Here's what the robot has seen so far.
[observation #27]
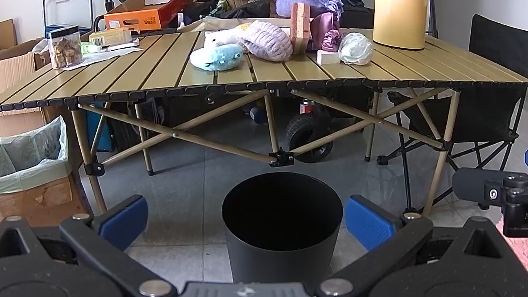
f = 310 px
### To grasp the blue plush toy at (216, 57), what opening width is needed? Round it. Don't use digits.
Four centimetres.

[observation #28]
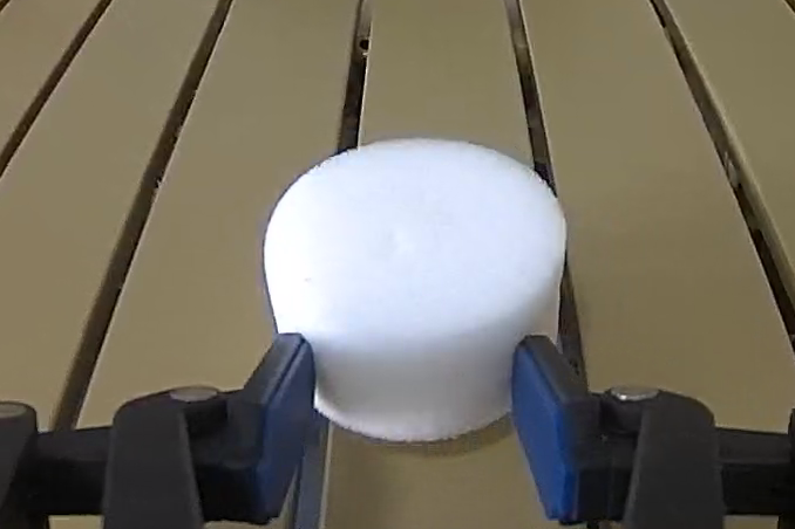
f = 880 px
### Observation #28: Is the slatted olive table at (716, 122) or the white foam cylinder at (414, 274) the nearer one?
The white foam cylinder.

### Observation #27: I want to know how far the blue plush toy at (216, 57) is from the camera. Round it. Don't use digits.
Forty-nine centimetres.

